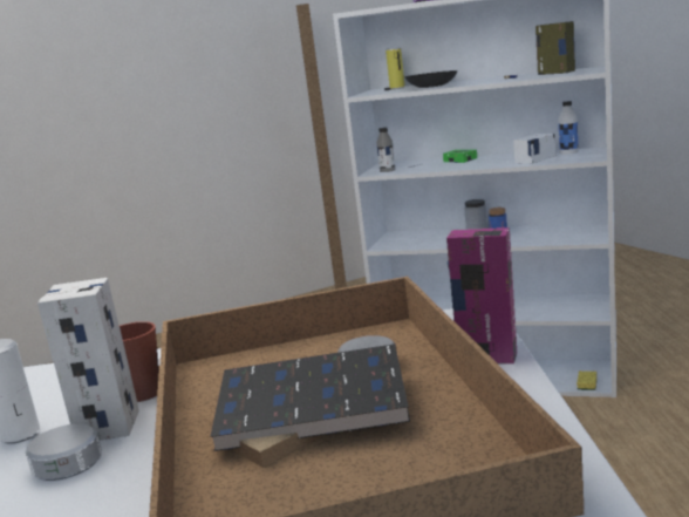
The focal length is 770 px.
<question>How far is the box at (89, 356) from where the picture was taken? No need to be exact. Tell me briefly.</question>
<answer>The box at (89, 356) sits 0.98 m from the camera.</answer>
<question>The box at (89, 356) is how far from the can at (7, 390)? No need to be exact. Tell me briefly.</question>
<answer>distance from the can at (7, 390) to the box at (89, 356) is roughly 0.13 m</answer>
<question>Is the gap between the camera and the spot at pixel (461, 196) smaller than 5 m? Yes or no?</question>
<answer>yes</answer>
